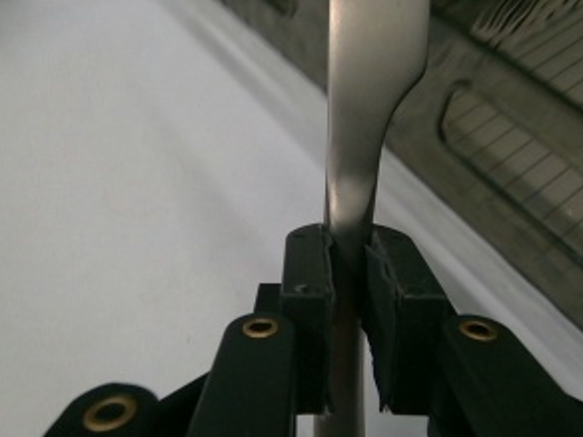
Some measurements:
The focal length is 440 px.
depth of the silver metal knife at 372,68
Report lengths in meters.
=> 0.082 m
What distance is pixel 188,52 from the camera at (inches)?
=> 9.9 in
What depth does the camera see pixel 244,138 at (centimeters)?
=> 21.6 cm
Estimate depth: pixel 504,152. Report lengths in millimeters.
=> 200 mm
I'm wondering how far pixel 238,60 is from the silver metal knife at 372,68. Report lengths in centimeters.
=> 17.9 cm
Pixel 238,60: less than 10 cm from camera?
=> No
